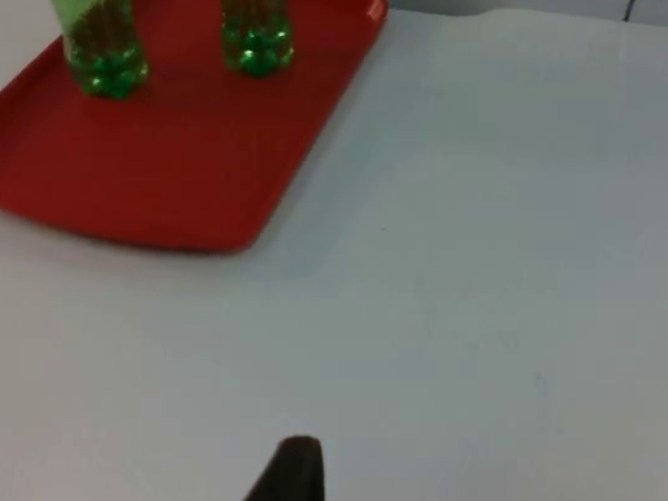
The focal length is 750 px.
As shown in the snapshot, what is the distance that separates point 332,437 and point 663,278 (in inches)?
9.80

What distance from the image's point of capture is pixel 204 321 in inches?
19.00

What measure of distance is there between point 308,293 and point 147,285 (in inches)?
4.20

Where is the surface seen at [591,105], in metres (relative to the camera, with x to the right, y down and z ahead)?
(0.213, -0.120, 0.627)

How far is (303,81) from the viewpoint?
0.652 metres

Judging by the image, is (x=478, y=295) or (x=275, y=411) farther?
(x=478, y=295)

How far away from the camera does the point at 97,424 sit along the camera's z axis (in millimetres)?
434

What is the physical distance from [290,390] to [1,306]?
0.199m

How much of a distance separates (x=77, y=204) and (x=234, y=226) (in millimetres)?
115

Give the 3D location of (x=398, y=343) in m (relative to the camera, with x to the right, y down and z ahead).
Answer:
(0.041, 0.058, 0.468)

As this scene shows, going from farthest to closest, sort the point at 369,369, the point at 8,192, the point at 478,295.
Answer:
the point at 8,192 → the point at 478,295 → the point at 369,369

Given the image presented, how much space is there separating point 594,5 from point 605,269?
31.8 cm

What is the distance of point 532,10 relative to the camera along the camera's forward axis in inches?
28.60

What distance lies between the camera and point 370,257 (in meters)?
0.517

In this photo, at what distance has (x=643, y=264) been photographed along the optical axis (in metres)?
0.509

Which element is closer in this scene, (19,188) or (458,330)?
(458,330)

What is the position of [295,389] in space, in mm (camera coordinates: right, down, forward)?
(-23, 83, 447)

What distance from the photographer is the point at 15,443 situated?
0.427 m

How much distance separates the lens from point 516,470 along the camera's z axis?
0.409 meters

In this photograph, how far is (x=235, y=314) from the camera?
0.486m

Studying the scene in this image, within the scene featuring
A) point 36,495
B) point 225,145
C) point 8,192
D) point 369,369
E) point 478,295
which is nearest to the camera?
point 36,495

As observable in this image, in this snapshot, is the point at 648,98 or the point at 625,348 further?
the point at 648,98

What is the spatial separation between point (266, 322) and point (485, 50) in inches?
13.89
